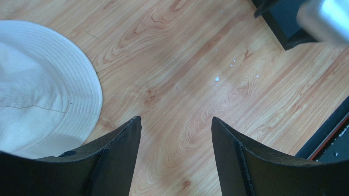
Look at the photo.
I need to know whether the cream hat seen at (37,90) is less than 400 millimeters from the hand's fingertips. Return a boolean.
true
